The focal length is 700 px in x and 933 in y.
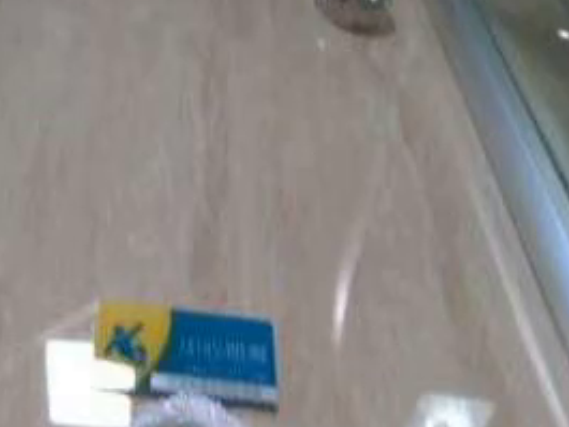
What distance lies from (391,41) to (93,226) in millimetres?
425

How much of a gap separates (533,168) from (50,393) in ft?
1.437

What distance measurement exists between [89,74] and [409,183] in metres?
0.306

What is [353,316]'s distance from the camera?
0.522m

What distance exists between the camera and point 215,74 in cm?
70.0

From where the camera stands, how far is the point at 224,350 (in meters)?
0.469

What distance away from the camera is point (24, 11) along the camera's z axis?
704 millimetres

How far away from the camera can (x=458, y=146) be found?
0.704m

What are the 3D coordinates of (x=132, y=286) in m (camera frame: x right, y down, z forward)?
(-0.110, 0.040, 0.496)

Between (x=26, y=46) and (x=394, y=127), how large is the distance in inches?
14.18

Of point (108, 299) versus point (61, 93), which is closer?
point (108, 299)

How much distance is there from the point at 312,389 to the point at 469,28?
0.447m

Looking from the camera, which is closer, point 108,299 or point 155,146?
point 108,299

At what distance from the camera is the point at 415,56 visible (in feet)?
2.647

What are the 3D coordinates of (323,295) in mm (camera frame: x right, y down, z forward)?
(28, 47, 529)

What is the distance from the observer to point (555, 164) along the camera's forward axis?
2.103 ft

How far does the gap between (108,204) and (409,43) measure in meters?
0.419

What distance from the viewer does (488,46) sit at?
0.771 metres

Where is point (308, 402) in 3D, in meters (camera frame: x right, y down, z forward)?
(0.015, 0.094, 0.458)

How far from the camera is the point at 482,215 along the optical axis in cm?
63.8
